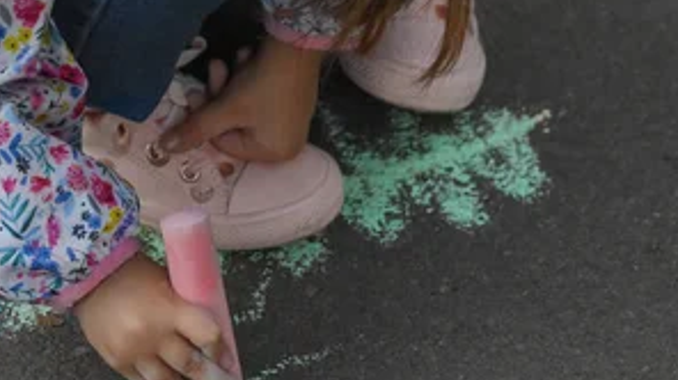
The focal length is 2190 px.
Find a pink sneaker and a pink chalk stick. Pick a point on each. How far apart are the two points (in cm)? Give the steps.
Pink sneaker: at (216, 175), depth: about 125.5 cm
Pink chalk stick: at (209, 296), depth: about 112.8 cm
Difference in the image plane: about 7.7 cm
Depth difference = 125.5 - 112.8 = 12.7 cm
Total distance = sqrt(difference in the image plane^2 + depth difference^2) = sqrt(7.7^2 + 12.7^2) = 14.9 cm
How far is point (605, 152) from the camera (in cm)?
130.4
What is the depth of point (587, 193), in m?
1.28
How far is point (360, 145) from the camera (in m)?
1.32
